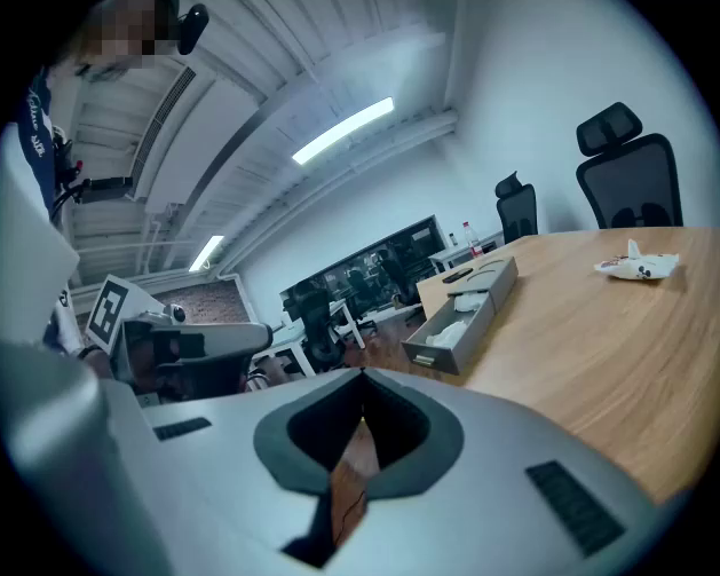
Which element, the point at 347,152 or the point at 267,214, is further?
the point at 267,214

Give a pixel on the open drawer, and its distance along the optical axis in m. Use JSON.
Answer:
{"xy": [445, 337], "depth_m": 0.324}

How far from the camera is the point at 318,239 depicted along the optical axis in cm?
330.7

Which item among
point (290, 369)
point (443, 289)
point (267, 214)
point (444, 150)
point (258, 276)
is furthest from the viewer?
point (258, 276)

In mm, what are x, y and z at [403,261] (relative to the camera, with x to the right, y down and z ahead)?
(805, -489, 3126)

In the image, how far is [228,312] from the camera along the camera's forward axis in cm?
373.1

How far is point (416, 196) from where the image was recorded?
2671 mm

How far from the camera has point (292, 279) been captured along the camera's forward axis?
11.919 feet

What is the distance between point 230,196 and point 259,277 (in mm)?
2096

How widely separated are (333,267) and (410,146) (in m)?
2.510

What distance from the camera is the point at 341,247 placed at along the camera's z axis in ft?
10.580

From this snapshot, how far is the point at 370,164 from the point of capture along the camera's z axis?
7.405 ft

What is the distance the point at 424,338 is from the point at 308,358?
1.387 m

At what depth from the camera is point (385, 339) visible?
2309 millimetres

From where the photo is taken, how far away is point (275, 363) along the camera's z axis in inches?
126.16

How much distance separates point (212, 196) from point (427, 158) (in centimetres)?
331.5

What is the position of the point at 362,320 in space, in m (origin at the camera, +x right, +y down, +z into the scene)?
(0.043, 0.627, 3.344)

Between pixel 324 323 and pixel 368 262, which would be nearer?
pixel 324 323
